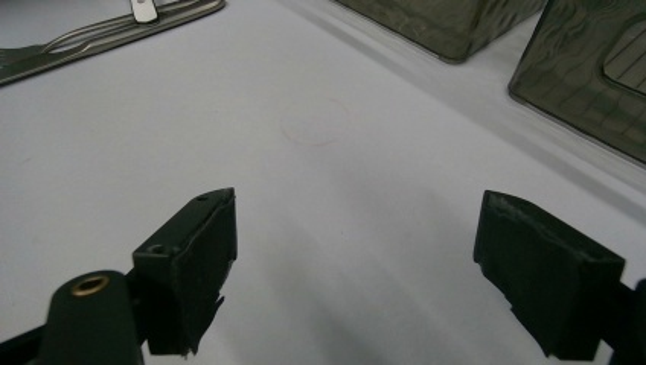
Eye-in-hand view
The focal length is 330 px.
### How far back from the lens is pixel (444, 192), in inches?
Approximately 6.1 in.

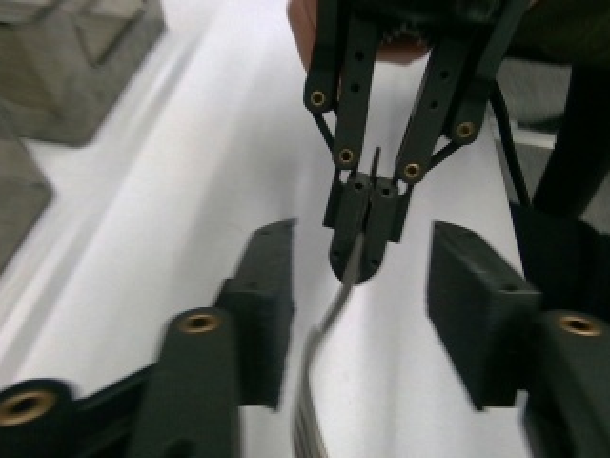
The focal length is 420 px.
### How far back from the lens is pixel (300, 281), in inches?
Approximately 8.4 in.

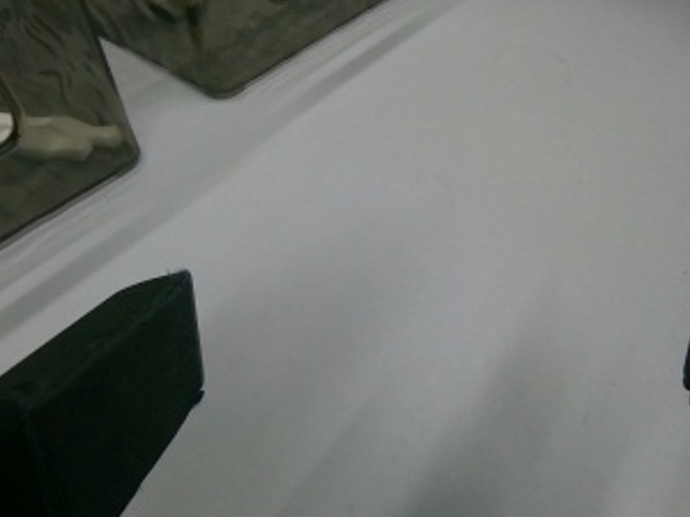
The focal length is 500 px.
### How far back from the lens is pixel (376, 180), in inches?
Approximately 7.9 in.

